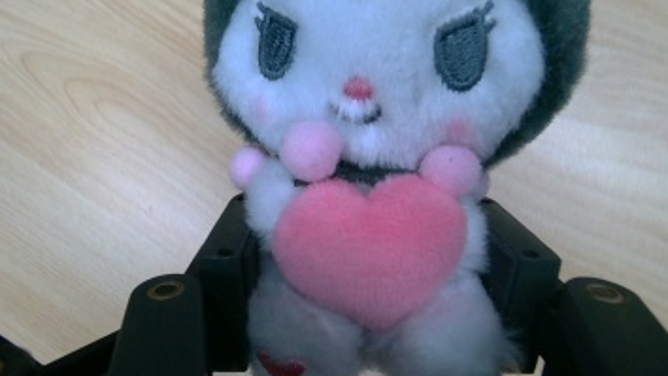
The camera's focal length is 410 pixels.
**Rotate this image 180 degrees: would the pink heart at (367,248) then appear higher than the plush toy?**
Yes

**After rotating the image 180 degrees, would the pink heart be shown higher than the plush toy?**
Yes

